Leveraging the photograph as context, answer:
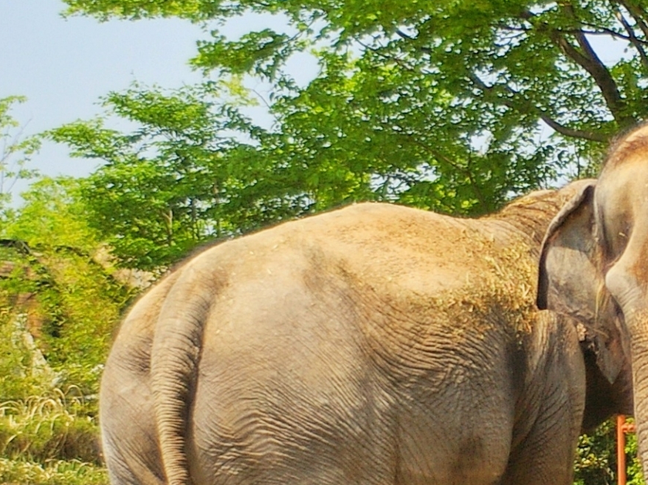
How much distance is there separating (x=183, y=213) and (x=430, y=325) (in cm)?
1832

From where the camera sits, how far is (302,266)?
20.2 feet

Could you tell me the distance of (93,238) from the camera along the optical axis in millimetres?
27205

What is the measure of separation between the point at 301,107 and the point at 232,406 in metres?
16.2

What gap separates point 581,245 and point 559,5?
52.5 ft

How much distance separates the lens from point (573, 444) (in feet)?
22.2

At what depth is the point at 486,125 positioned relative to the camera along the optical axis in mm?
22215

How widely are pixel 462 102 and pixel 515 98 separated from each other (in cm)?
68

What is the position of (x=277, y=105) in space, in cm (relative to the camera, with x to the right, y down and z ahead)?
(-60, -175, 2231)

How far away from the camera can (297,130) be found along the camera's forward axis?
22.0 metres

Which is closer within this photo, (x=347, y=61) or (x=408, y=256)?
(x=408, y=256)

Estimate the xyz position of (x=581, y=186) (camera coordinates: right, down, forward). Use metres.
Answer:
(0.88, -0.19, 5.95)

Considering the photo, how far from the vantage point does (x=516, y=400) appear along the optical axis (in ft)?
21.7

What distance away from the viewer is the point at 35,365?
26306mm

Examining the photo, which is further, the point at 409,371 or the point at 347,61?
the point at 347,61

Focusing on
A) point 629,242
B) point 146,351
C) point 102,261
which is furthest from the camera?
point 102,261

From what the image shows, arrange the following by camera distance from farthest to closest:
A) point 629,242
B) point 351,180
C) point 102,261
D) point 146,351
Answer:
point 102,261
point 351,180
point 146,351
point 629,242

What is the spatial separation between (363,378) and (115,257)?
65.2ft

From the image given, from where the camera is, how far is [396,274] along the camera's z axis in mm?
6294

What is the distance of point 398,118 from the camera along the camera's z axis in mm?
21696

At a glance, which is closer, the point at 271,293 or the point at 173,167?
the point at 271,293

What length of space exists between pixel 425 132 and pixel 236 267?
50.8 feet

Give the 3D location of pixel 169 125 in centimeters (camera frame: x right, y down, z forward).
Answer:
(-217, -164, 2459)
